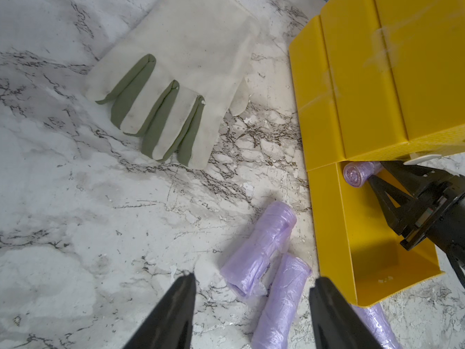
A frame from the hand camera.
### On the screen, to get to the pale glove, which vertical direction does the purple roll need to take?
up

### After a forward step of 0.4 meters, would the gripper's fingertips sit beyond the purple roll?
Yes.

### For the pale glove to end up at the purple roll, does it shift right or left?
right

